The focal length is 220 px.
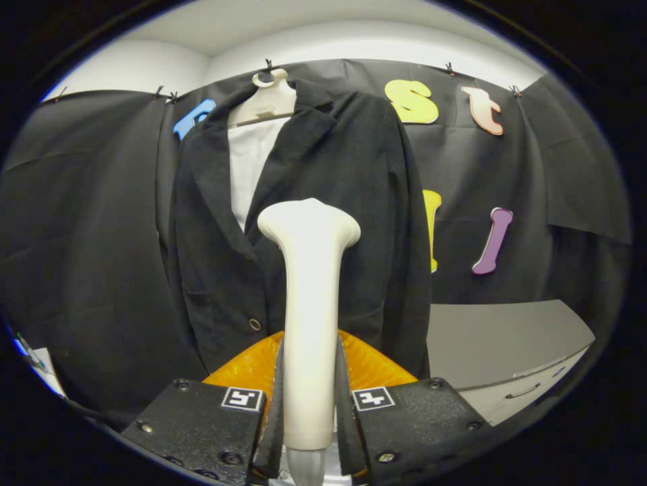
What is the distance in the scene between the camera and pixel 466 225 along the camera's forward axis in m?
0.635

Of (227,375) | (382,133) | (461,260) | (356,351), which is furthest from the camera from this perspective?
(461,260)

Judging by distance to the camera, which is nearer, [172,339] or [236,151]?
[236,151]

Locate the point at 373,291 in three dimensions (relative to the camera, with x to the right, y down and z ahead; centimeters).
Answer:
(7.0, 7.7, 28.9)

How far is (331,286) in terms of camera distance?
13.0cm

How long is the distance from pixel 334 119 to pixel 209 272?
32.4 centimetres

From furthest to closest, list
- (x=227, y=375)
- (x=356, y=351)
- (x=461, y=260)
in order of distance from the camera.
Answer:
1. (x=461, y=260)
2. (x=356, y=351)
3. (x=227, y=375)

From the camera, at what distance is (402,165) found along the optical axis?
0.890 feet

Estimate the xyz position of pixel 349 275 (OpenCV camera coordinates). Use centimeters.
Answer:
(3.5, 5.0, 28.7)

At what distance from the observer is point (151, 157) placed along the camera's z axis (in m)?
0.639

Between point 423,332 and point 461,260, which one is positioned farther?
point 461,260

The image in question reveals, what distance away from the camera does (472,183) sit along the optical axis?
0.598 m

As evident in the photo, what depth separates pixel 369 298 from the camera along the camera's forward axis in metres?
0.290

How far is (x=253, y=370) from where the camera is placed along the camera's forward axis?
3.19 inches

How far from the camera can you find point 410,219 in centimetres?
28.4

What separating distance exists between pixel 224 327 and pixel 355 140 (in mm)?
387

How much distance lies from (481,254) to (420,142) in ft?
1.658

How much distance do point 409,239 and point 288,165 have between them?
201 mm

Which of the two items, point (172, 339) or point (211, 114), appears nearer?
point (211, 114)

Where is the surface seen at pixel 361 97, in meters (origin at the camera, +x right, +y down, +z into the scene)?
(0.064, -0.263, 0.263)

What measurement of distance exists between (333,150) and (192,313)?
1.273 feet

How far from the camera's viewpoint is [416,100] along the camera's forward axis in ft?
1.888

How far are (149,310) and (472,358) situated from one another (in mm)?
1094
